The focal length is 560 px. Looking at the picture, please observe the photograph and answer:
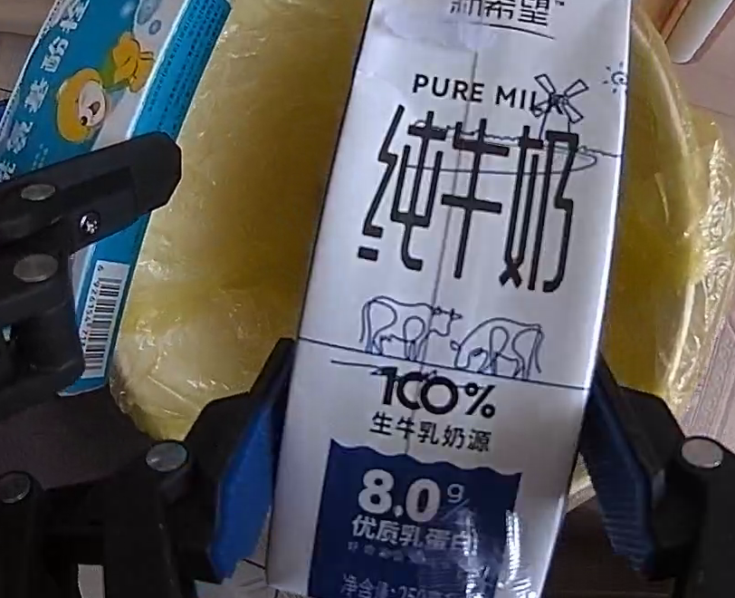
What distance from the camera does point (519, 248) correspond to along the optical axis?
3.59 inches

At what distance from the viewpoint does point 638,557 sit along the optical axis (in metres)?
0.07

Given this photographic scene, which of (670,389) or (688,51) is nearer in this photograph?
(670,389)

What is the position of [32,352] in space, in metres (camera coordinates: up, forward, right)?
(-0.010, 0.074, -0.052)

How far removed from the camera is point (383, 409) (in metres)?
0.09

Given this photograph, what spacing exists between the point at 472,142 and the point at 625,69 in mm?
33

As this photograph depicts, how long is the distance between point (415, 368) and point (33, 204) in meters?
0.07

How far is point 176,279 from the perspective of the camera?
0.26m

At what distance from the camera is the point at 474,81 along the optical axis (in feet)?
0.30

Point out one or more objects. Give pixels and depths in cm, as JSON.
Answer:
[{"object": "yellow-lined bin", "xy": [220, 263], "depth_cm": 30.0}, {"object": "medicine box", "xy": [122, 81], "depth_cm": 12.2}, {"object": "white milk carton", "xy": [463, 263], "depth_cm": 9.3}]

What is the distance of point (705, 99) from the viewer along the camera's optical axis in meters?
0.29

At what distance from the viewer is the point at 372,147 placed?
0.312ft

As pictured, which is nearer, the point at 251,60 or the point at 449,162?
the point at 449,162

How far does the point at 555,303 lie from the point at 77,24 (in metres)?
0.15

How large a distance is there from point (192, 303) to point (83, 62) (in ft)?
0.50

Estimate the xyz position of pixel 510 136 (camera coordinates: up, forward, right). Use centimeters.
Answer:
(2.8, 9.2, 2.5)

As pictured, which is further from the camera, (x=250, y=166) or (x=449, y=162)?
(x=250, y=166)

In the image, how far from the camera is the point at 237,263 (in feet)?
1.03
